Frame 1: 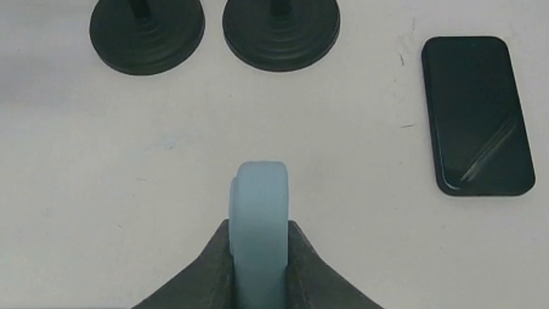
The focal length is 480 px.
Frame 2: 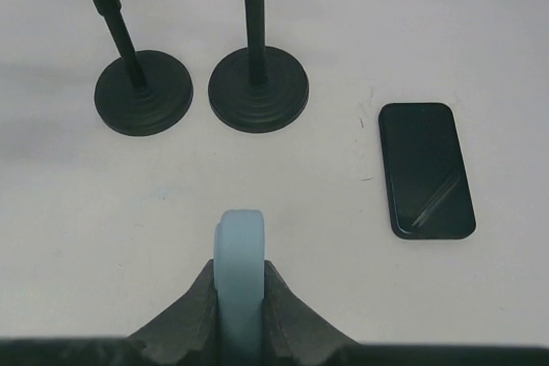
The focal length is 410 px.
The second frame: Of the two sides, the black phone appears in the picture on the right.
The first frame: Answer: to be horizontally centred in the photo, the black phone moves left.
